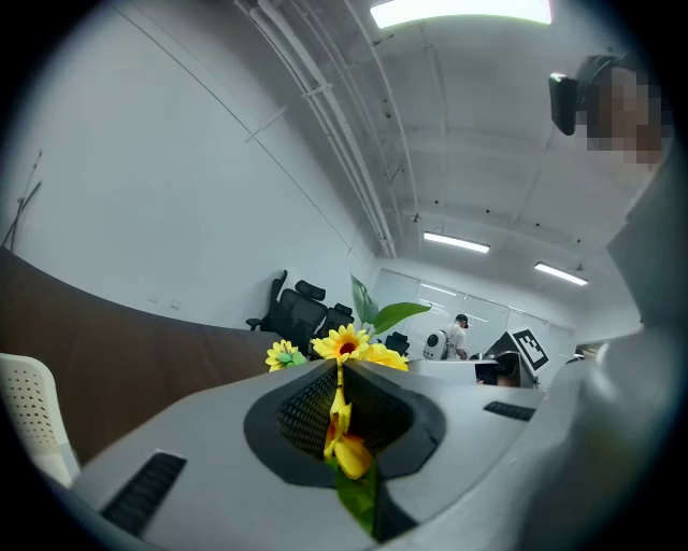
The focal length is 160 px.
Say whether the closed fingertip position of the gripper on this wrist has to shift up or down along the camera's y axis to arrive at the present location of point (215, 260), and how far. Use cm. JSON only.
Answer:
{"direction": "up", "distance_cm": 17.8}

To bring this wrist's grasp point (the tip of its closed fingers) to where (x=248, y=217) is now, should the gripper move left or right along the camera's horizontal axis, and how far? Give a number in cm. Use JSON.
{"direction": "left", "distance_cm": 97.0}

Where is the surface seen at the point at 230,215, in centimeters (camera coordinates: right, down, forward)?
(-107.0, -55.4, 131.1)

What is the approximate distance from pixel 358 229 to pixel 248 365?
3.119 meters

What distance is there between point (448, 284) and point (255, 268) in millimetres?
3796

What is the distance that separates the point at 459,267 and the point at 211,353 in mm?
4331

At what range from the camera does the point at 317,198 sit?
2143 mm

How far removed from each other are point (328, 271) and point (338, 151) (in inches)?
71.92

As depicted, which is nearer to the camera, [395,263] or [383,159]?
[383,159]

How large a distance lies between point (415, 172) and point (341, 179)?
139.2 cm

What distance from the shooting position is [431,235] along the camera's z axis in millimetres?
2662

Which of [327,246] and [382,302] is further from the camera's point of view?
[382,302]

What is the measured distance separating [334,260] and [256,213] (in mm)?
1585

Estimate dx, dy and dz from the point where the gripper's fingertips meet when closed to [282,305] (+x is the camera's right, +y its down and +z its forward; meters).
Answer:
(-0.644, 0.269, 1.501)

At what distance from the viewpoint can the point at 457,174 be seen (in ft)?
7.095

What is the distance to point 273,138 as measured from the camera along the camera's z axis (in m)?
1.347

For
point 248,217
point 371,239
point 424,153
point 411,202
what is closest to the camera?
point 248,217

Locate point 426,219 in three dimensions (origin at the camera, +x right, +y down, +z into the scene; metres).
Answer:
(1.873, -1.249, 3.341)

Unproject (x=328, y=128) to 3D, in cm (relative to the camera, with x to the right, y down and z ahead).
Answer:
(-16.7, -161.9, 144.3)

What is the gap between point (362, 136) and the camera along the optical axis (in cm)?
220.6

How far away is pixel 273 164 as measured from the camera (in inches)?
58.02

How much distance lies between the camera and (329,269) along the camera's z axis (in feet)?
9.144

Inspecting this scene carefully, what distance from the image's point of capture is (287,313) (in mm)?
1593

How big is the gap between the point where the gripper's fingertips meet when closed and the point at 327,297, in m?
2.863

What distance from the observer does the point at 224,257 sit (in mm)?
1370

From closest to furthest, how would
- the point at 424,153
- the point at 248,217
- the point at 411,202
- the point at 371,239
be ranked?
the point at 248,217
the point at 424,153
the point at 411,202
the point at 371,239

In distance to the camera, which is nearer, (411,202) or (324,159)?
(324,159)
